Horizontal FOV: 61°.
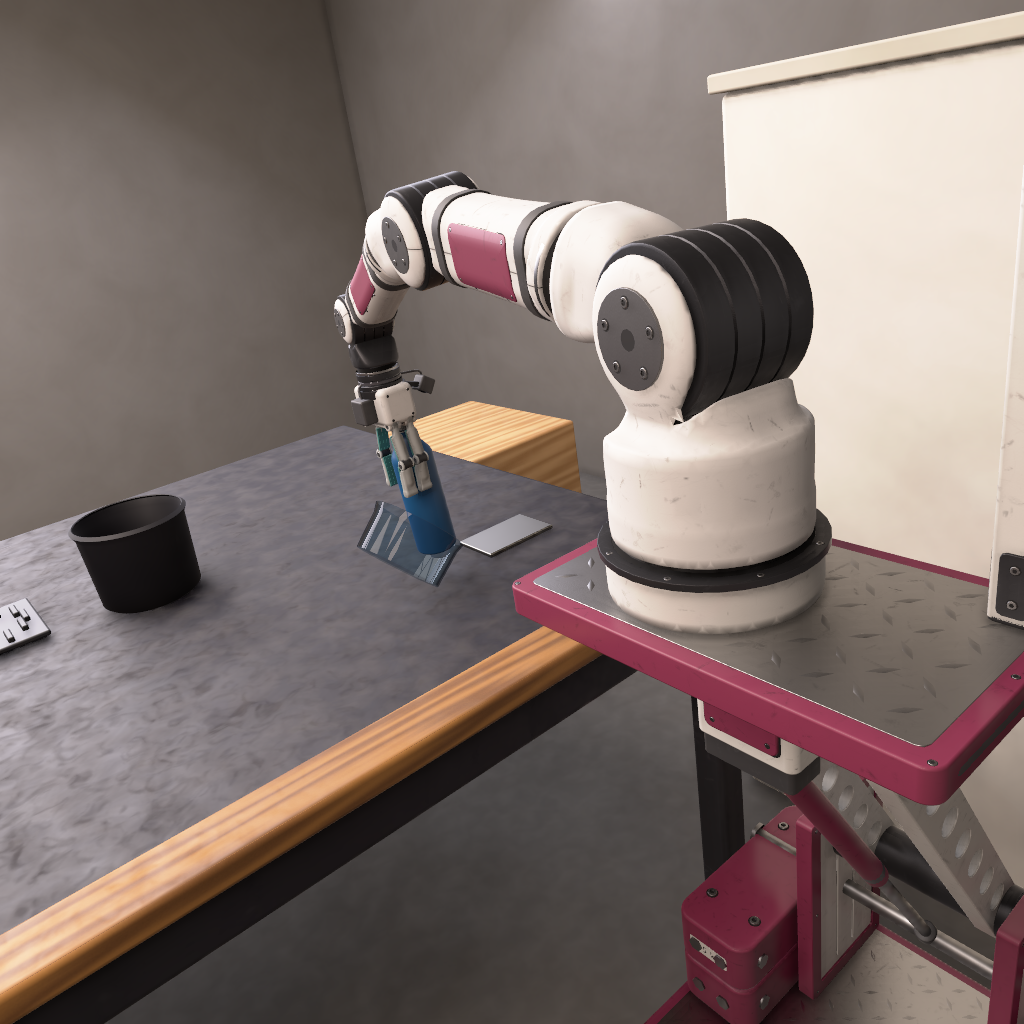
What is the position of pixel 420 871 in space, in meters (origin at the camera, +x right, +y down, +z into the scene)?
(-0.200, 0.787, 1.881)

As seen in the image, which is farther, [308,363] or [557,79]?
[308,363]

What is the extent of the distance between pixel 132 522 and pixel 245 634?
1.275 feet

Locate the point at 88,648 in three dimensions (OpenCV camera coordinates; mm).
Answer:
(-658, 212, 1334)

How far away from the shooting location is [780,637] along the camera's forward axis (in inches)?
22.36

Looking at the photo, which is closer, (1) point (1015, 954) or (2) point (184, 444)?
(1) point (1015, 954)

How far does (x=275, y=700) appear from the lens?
1.12m

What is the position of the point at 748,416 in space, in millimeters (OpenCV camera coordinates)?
(150, -60, 544)

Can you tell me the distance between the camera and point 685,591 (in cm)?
57.0

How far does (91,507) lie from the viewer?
4.06 meters

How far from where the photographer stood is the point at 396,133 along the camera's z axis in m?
4.17

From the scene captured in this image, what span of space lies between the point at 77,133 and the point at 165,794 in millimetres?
3653

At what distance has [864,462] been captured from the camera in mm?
1473

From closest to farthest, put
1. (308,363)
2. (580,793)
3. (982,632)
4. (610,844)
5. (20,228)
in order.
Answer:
(982,632), (610,844), (580,793), (20,228), (308,363)

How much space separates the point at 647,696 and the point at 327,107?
11.516 feet

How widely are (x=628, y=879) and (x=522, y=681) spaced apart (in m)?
0.97

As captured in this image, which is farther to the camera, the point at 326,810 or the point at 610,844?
the point at 610,844

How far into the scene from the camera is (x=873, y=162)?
4.211 feet

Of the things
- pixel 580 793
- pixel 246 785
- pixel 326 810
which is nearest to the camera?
pixel 326 810

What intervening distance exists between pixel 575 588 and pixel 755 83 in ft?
3.54

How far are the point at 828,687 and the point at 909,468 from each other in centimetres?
102.9

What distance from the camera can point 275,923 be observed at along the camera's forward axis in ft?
5.93

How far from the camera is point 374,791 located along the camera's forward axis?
0.91 metres
